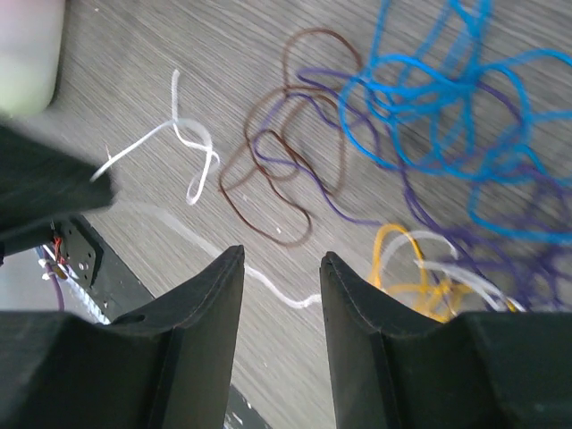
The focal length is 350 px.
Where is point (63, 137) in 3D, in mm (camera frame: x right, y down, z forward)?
(-238, -82, 369)

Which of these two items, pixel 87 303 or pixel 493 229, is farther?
pixel 87 303

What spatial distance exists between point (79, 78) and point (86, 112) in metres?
0.03

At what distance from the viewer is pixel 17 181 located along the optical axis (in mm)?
128

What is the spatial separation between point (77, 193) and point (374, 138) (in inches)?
5.74

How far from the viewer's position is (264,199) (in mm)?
243

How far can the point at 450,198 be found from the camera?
6.93 inches

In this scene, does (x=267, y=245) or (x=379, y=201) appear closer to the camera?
(x=379, y=201)

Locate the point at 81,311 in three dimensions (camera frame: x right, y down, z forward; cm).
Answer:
(-27.6, 13.1, 46.6)

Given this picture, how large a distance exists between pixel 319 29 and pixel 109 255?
0.33m

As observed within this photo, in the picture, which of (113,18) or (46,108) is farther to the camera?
(46,108)

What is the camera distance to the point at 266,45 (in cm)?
20.9

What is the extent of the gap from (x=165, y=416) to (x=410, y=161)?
0.523ft

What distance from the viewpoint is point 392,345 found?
0.05 m

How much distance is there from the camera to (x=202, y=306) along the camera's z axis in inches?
3.39

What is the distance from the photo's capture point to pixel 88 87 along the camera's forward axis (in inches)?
12.59

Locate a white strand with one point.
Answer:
(281,297)

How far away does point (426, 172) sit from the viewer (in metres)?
0.18
